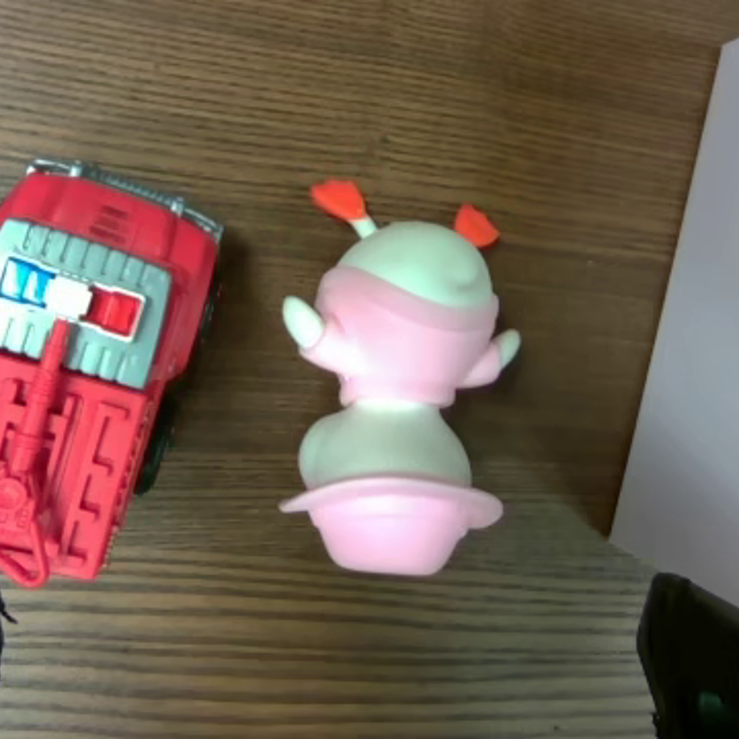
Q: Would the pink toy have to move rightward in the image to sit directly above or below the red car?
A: No.
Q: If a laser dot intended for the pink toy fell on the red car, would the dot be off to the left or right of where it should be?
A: Left.
